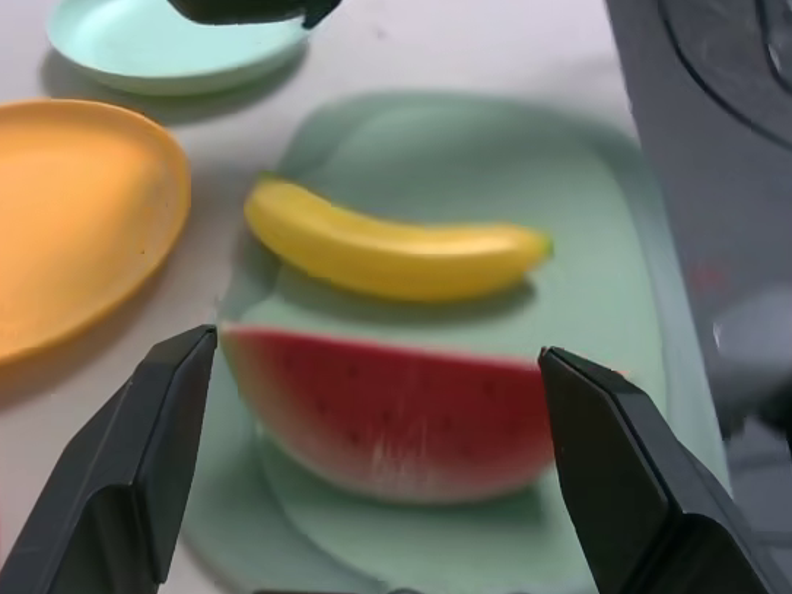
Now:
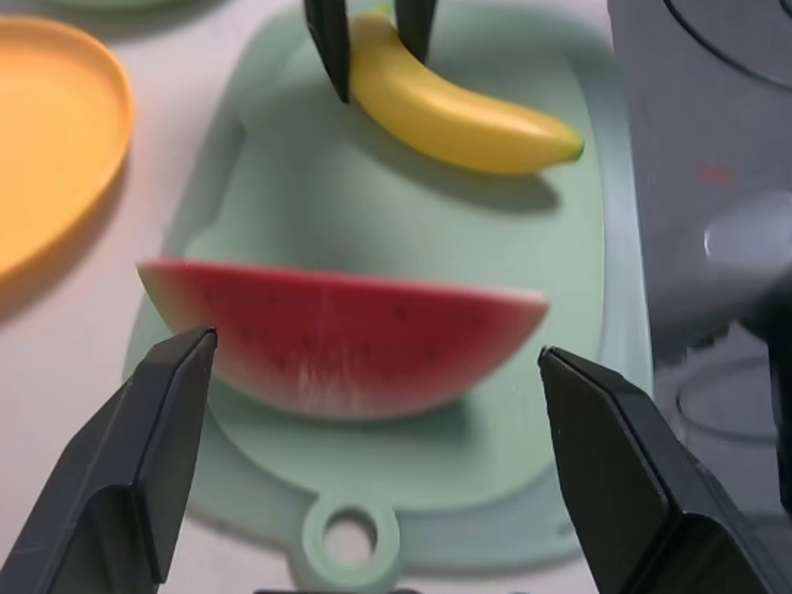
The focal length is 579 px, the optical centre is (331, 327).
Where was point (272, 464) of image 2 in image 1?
[335, 548]
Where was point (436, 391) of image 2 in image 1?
[516, 473]
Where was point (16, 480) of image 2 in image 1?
hidden
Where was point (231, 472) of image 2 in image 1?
[291, 555]
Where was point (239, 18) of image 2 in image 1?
[289, 106]
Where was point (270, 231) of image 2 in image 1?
[324, 306]
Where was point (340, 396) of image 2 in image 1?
[414, 475]
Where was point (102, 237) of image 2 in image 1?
[155, 305]
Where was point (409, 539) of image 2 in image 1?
out of view
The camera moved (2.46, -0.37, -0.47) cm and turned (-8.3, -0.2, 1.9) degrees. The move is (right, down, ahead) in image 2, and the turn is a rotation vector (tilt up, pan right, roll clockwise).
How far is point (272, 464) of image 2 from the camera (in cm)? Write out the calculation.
In image 1: (335, 548)
Lens distortion: small
Corrected for the turn = (335, 548) rotated by (8.3, 0.2, -1.9) degrees = (342, 456)
Shift in x = 342 − 272 = 70 px
Pixels from centre = 342 − 331 = 11 px
Depth = (focal length × move right − pixels from centre × move ahead) / shift = (579 × 2.46 − 11 × (-0.47)) / 70 = (1424.34 − (-5.17)) / 70 = 1429.51 / 70 = 20.4 cm
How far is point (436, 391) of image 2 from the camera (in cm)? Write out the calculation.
In image 1: (516, 473)
Lens distortion: small
Corrected for the turn = (516, 473) rotated by (8.3, 0.2, -1.9) degrees = (517, 380)
Shift in x = 517 − 436 = 81 px
Pixels from centre = 517 − 331 = 186 px
Depth = (focal length × move right − pixels from centre × move ahead) / shift = (579 × 2.46 − 186 × (-0.47)) / 81 = (1424.34 − (-87.42)) / 81 = 1511.76 / 81 = 18.7 cm
